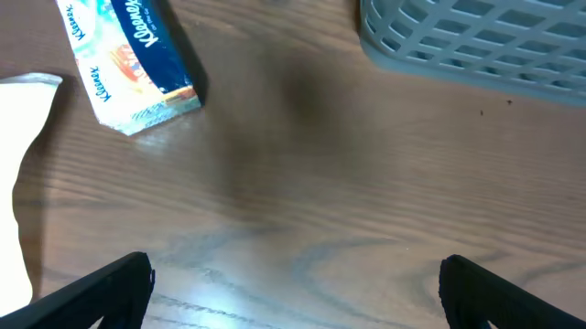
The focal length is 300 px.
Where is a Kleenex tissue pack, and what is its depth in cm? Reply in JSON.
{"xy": [133, 59], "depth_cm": 22.7}
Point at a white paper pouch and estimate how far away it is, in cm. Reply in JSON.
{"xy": [7, 219], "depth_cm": 22.2}
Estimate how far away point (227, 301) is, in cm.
25.4
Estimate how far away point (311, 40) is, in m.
0.312
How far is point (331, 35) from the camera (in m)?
0.316
